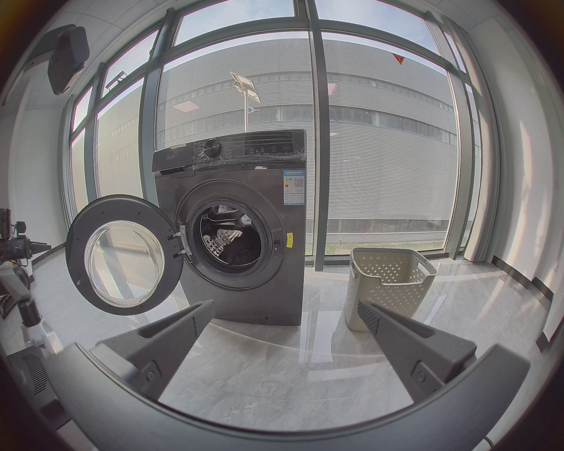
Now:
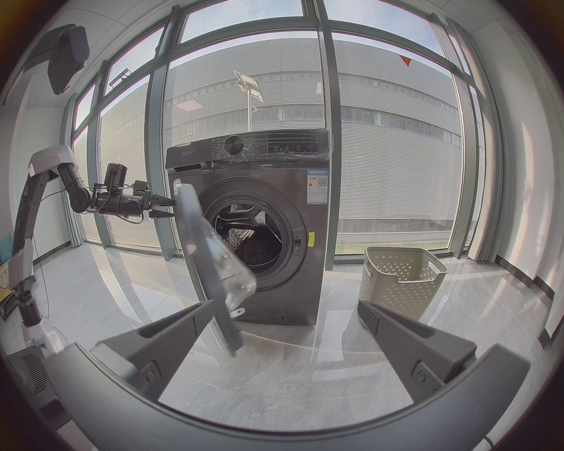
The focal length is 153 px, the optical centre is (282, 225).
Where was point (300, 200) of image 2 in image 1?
[278, 201]
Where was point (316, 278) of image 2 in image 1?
[297, 279]
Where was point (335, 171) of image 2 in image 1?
[324, 172]
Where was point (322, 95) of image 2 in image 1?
[314, 95]
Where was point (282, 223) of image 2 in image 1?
[261, 223]
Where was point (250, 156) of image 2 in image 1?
[227, 158]
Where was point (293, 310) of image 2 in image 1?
[276, 310]
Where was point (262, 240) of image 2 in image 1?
[248, 241]
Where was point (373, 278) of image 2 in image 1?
[357, 280]
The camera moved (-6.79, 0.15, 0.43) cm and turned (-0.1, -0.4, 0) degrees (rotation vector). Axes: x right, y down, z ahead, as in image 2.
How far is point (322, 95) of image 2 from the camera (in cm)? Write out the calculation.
Match in image 1: (314, 95)
Lens distortion: too large to triangulate
Depth by eye: about 86.0 cm
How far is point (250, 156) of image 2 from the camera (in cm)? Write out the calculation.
Match in image 1: (227, 158)
Lens distortion: too large to triangulate
Depth by eye: about 42.8 cm
